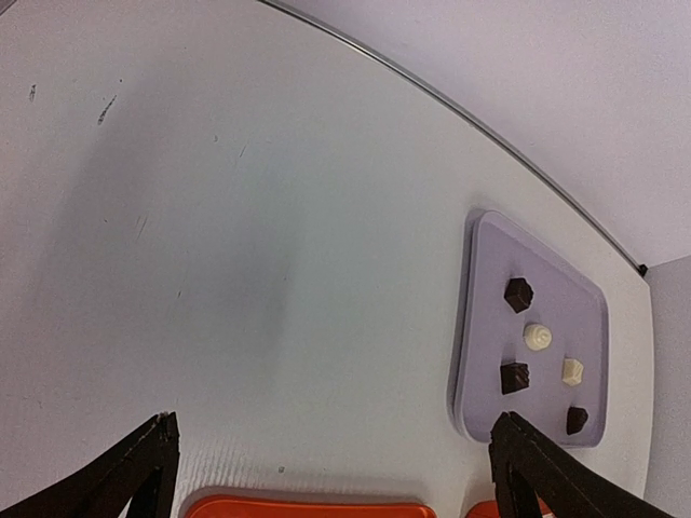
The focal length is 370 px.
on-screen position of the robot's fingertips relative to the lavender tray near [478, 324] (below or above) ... Below
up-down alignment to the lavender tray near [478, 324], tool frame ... Down by 3.8 inches
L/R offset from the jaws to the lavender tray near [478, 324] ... Right by 4.9 inches
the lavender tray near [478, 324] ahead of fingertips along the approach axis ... 7.3 inches
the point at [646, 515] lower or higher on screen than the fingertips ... Lower
